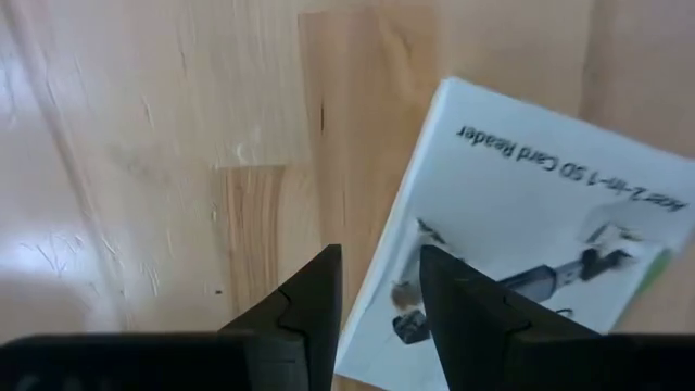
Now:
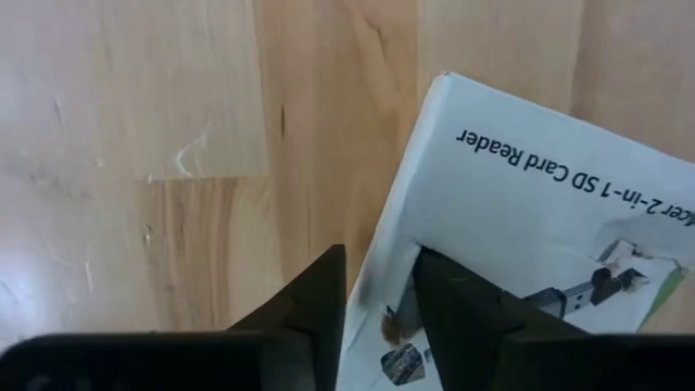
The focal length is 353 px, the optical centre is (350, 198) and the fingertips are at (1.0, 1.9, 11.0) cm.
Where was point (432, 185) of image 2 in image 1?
[436, 174]
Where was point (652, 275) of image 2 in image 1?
[639, 256]
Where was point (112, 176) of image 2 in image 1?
[187, 164]
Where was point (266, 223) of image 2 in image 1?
[308, 201]
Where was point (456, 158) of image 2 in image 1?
[456, 150]
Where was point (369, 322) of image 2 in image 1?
[382, 288]
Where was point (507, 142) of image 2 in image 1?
[502, 137]
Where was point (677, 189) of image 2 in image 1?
[661, 178]
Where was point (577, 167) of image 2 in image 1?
[566, 158]
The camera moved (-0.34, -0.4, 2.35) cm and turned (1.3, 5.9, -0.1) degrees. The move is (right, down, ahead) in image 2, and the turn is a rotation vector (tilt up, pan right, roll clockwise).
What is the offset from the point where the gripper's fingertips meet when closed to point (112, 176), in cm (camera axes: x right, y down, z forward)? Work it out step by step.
In image 1: (187, 164)
Lens distortion: small
Without the rotation = (187, 164) rotated by (-1.3, -5.9, 0.1) degrees = (141, 170)
Shift in x = 141 - 112 = 29 px
Pixels from centre = 141 - 350 = -209 px
Depth = (focal length * move right - pixels from centre * move ahead) / shift = (353 * (-0.34) - (-209) * 2.35) / 29 = (-120.02 - (-491.15)) / 29 = 371.13 / 29 = 12.8 cm
Right of the camera ≈ -8.8 cm
Down from the camera ≈ -0.8 cm
From the fingertips = (right, down, depth) - fingertips = (-8.8, -0.8, 12.8) - (1.0, 1.9, 11.0) = (-9.8, -2.7, 1.8) cm
Is that point where the fingertips would close? no
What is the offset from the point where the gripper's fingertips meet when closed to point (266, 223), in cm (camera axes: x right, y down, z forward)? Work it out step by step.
In image 1: (308, 201)
Lens distortion: small
Without the rotation = (308, 201) rotated by (-1.3, -5.9, 0.1) degrees = (271, 209)
Shift in y = 209 - 223 = -14 px
Pixels from centre = 209 - 198 = 11 px
Depth = (focal length * move down - pixels from centre * move ahead) / shift = (353 * (-0.4) - 11 * 2.35) / (-14) = (-141.2 - 25.85) / (-14) = -167.05 / (-14) = 11.9 cm
Right of the camera = (x - centre x) * depth / focal length = (266 - 350) * 11.9 / 353 = -2.8 cm
Down from the camera = (y - centre y) * depth / focal length = (223 - 198) * 11.9 / 353 = 0.8 cm
From the fingertips = (right, down, depth) - fingertips = (-2.8, 0.8, 11.9) - (1.0, 1.9, 11.0) = (-3.8, -1.1, 0.9) cm
Is that point where the fingertips would close? maybe
